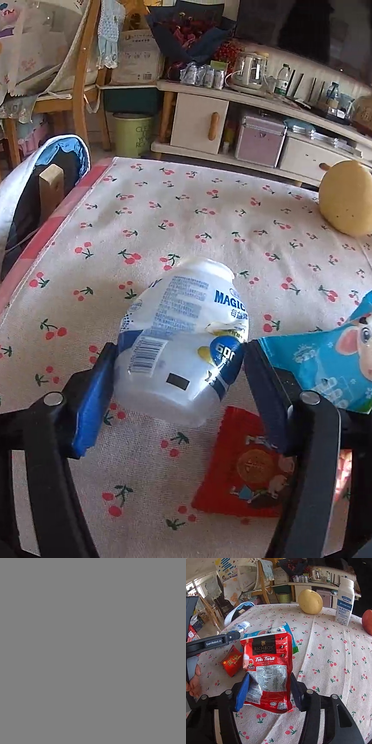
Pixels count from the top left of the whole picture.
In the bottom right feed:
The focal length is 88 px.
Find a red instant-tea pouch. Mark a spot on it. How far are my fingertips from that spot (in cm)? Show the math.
Where the fingertips would meet: pixel (271, 677), depth ≈ 12.9 cm
Red instant-tea pouch: pixel (268, 658), depth ≈ 12.2 cm
Forward = object depth - fingertip depth = 12.2 - 12.9 = -0.7 cm
Right of the fingertips ≈ -0.4 cm
Down from the fingertips ≈ -2.9 cm
Total distance = sqrt(forward^2 + right^2 + down^2) = sqrt((-0.7)^2 + (-0.4)^2 + (-2.9)^2) = 3.0 cm
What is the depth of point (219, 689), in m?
0.138
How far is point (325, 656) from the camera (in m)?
0.135
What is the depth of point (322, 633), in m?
0.172
